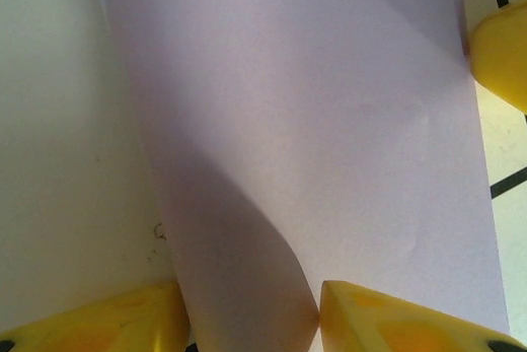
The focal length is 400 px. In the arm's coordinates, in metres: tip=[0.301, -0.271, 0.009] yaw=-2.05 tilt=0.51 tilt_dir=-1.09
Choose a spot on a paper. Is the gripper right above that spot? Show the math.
Paper: pixel (289, 40)
Going straight down, the gripper lands at: (246, 298)
Error right in the image ~ 0.010 m
Error up in the image ~ 0.061 m
Image right, in the arm's axes = (cos(yaw), sin(yaw)) = (cos(-2.05), sin(-2.05)) = (-0.461, -0.887)
Image up, in the arm's axes = (-sin(yaw), cos(yaw)) = (0.887, -0.461)
Move = error right * image right + error up * image up = 0.010 * (-0.461, -0.887) + 0.061 * (0.887, -0.461) = (0.049, -0.037) m
Goal = tip + move = (0.301, -0.271) + (0.049, -0.037) = (0.350, -0.308) m
Distance to move = sqrt(0.049**2 + (-0.037)**2) = 0.061 m
Lined up (within 0.02 m)? 0.061 >= 0.02, so no
